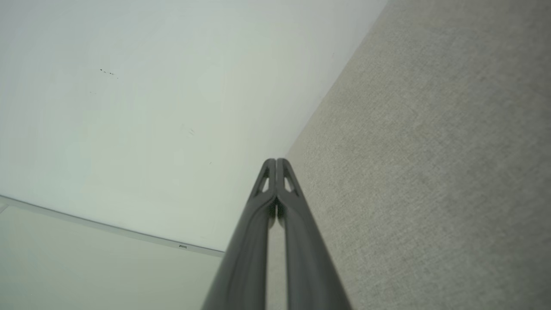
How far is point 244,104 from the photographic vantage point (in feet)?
2.014

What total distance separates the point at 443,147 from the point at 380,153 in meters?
0.058

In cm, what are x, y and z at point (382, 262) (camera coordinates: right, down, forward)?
(8.7, 8.9, 16.7)

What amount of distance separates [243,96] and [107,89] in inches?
15.39

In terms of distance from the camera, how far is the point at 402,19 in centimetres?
25.4

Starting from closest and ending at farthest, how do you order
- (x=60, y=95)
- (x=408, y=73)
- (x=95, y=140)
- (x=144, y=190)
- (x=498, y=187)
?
(x=498, y=187) → (x=408, y=73) → (x=60, y=95) → (x=95, y=140) → (x=144, y=190)

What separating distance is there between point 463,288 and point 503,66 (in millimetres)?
145

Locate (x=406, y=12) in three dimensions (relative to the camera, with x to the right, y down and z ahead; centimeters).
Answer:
(16.2, -17.3, 25.2)

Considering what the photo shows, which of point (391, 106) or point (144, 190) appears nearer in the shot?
point (391, 106)

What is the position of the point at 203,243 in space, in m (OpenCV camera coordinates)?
(-0.360, 0.457, 1.059)

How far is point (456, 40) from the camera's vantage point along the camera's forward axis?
0.170 meters

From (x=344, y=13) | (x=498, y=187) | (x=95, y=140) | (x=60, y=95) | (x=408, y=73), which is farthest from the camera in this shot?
(x=95, y=140)

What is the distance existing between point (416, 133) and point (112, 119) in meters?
0.791

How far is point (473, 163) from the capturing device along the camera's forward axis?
0.432 ft

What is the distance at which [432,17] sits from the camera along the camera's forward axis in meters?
0.205

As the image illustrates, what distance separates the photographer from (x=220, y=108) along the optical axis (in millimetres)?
621

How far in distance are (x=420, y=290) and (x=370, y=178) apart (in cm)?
9.8

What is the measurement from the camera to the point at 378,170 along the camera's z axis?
202mm

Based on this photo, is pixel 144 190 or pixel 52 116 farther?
pixel 144 190

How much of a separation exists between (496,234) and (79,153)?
1.029 meters

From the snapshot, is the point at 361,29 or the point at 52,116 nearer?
the point at 361,29

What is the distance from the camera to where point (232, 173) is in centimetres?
77.3

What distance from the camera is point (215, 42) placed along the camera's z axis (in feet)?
1.692
